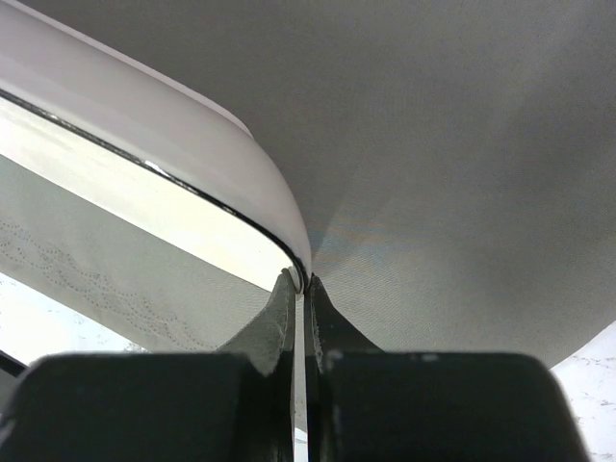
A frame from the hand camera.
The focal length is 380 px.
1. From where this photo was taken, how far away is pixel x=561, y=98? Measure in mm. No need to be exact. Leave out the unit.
127
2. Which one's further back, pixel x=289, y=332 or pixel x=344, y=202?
pixel x=344, y=202
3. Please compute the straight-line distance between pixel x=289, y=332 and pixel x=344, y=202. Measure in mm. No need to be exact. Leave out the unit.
93
